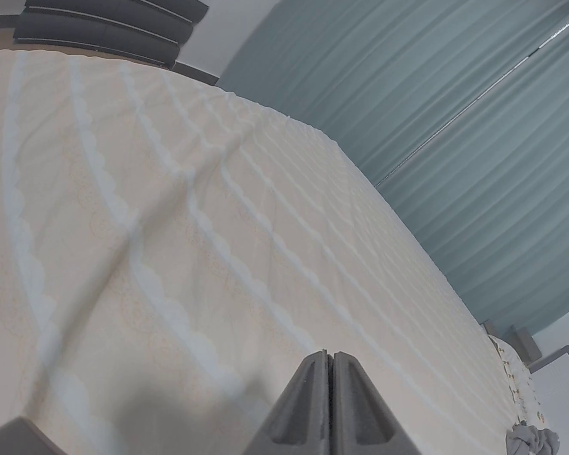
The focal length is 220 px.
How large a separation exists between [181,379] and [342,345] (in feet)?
0.532

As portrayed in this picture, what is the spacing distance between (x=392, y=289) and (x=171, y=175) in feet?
1.312

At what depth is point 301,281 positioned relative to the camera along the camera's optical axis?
0.243m

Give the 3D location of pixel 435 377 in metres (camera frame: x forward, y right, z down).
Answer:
(0.272, 0.244, 0.255)

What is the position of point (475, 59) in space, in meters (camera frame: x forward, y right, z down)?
(0.846, 1.085, -1.070)

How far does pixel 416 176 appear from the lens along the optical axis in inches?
47.19

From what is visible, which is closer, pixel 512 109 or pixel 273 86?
pixel 512 109

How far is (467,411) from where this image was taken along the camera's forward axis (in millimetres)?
255

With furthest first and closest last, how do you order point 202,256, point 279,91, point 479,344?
point 279,91 → point 479,344 → point 202,256

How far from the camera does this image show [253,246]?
0.233m

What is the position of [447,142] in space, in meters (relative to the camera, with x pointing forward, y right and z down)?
(1.061, 0.944, -0.528)

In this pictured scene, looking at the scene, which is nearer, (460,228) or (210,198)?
(210,198)

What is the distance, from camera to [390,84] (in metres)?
1.161

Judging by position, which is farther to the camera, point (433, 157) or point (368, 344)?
point (433, 157)

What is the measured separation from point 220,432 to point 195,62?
2222 millimetres

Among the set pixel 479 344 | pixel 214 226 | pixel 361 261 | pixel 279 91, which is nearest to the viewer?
pixel 214 226

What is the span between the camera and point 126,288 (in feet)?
0.422

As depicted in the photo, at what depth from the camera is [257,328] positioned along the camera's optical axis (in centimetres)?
17.0

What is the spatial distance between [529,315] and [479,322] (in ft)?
1.408

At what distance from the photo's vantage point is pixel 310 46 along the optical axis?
1.361 metres

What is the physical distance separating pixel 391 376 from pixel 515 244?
1510 millimetres

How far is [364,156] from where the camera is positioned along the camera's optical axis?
134.1cm

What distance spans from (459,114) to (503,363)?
58.92 inches
